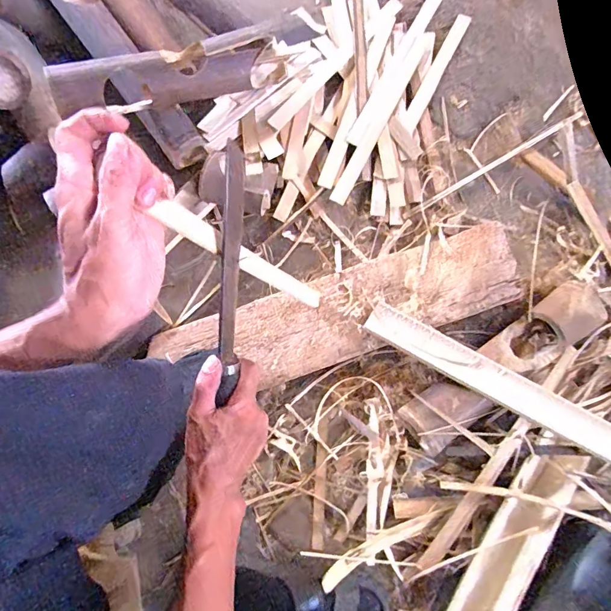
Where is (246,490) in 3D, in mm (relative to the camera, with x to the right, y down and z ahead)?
(-82, 254, 563)

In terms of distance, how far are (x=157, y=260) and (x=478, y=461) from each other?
0.484 m

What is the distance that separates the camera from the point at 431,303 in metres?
0.562

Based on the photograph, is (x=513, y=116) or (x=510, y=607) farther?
(x=513, y=116)

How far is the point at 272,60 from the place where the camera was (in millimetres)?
660

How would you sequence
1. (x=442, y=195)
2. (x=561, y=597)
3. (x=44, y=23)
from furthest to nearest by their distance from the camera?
(x=44, y=23), (x=442, y=195), (x=561, y=597)

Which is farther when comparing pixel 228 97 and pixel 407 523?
pixel 228 97

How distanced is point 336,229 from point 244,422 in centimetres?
35.0

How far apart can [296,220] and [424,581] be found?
20.91 inches

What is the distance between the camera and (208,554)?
34.3 centimetres

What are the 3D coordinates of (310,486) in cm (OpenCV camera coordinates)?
(0.7, 25.0, 56.4)

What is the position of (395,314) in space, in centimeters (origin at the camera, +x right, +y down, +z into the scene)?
(12.0, 1.2, 54.7)

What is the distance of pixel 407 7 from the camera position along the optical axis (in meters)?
0.711

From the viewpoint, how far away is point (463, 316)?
55.6 centimetres

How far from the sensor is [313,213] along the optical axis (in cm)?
63.1

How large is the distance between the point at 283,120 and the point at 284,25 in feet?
0.409

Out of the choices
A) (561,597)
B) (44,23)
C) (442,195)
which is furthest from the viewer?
(44,23)

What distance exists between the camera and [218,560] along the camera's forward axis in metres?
0.348

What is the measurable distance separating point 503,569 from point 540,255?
43.6 cm

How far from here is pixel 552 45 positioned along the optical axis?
668mm

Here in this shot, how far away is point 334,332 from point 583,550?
1.331 feet

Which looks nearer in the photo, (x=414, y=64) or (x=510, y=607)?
(x=510, y=607)

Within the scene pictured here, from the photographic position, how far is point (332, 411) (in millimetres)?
573
